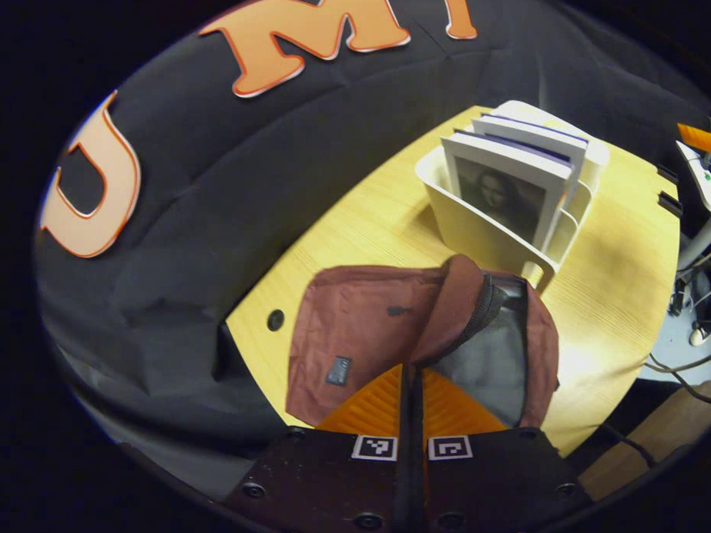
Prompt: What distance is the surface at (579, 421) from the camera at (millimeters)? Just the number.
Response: 180

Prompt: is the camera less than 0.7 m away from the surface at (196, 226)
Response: yes

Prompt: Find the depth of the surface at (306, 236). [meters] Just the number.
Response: 0.630

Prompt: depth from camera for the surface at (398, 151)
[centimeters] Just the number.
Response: 63.4

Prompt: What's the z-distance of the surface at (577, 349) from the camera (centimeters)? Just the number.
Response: 24.5

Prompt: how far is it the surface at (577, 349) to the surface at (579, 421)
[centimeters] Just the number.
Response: 14.5

